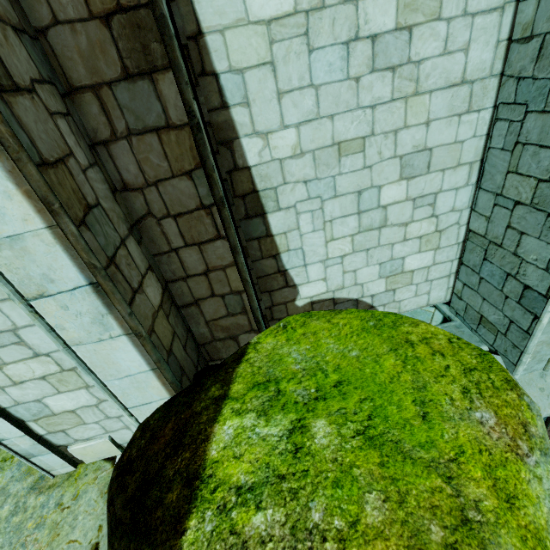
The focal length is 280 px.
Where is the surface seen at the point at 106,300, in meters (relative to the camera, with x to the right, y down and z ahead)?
(-1.38, 0.21, 2.24)

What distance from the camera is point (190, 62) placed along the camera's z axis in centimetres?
285

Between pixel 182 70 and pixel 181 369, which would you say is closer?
pixel 182 70

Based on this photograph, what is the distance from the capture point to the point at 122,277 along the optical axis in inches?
95.0

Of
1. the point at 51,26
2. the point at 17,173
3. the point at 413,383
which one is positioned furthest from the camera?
the point at 51,26

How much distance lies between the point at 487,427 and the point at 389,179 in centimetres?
340

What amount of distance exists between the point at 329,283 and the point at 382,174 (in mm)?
1869

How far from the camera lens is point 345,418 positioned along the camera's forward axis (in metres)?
1.26

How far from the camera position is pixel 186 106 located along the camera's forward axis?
8.02 feet

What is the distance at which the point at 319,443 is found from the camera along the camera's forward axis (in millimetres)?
1146

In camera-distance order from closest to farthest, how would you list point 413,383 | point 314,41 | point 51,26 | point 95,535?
point 413,383 → point 51,26 → point 314,41 → point 95,535

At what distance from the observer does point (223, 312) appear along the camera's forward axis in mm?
3801

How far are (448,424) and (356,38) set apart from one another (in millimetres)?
3647

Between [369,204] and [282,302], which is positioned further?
[282,302]

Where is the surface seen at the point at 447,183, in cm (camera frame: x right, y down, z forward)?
(253, -134, 404)

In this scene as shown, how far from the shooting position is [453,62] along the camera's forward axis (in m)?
3.22

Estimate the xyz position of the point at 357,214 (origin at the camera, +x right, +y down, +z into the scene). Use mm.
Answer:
(1232, -900, 4086)

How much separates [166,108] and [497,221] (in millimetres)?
4367

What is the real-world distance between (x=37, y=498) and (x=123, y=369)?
2.95 meters

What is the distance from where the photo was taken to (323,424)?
1228 mm

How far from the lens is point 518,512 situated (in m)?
1.01

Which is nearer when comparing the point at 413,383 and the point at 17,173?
the point at 413,383

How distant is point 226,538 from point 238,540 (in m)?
0.05
